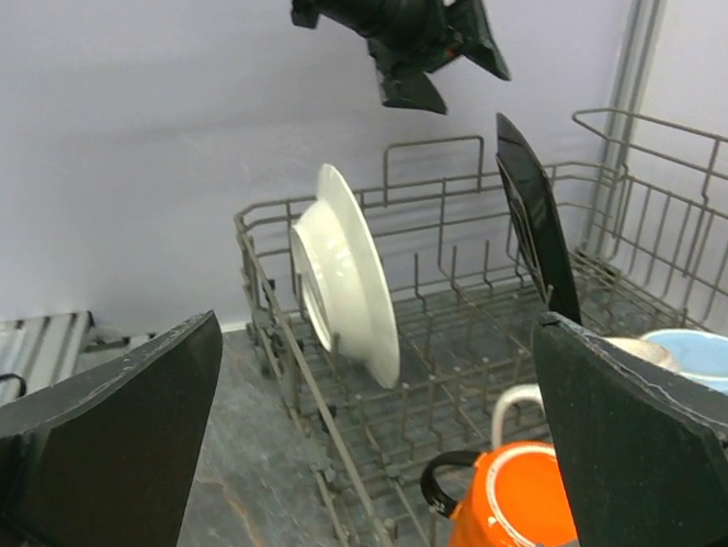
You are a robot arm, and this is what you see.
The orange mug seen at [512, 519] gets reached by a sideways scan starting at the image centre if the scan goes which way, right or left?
right
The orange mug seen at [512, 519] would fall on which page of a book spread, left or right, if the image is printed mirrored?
left
